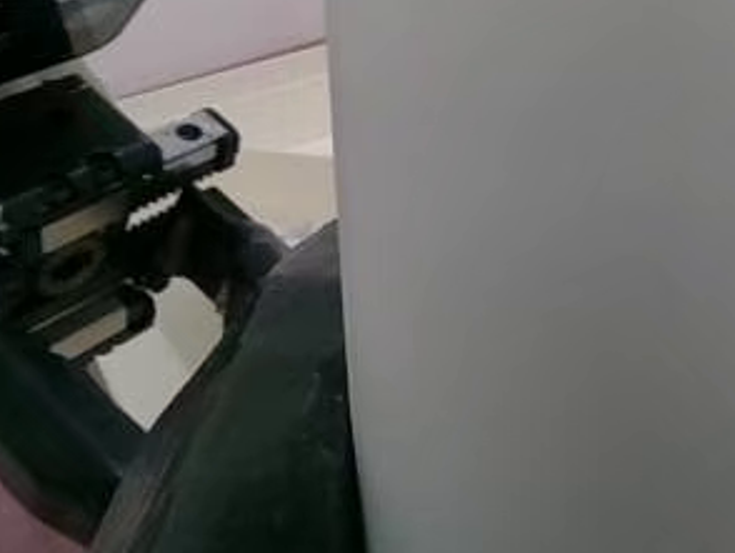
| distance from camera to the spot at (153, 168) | 20 centimeters. |
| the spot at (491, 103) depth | 6 centimeters. |
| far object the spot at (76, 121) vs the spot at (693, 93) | The spot at (76, 121). |
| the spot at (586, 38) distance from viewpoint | 6 centimeters. |
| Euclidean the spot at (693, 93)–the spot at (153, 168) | 15 centimeters. |
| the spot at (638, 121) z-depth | 6 centimeters. |
